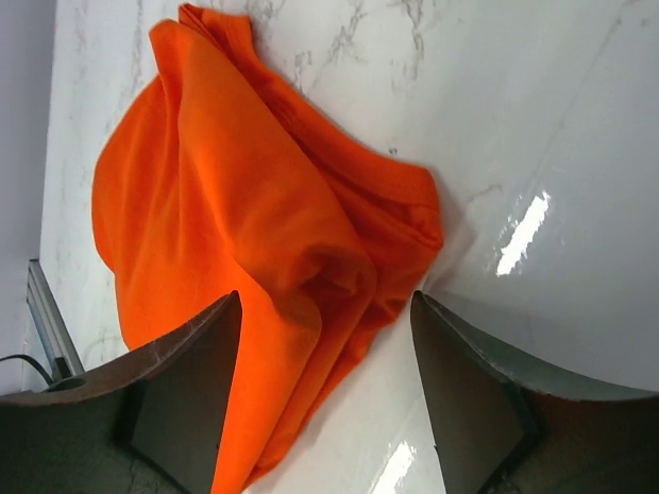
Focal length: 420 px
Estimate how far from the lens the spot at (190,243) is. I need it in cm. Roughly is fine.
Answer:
20 cm
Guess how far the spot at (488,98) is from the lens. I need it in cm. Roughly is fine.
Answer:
13 cm
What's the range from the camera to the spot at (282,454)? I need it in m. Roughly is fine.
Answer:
0.20 m
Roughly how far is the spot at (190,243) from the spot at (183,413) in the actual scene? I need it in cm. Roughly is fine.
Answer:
12 cm
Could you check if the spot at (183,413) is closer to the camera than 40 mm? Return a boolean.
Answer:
false
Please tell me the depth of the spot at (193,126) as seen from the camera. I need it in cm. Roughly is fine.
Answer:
17 cm
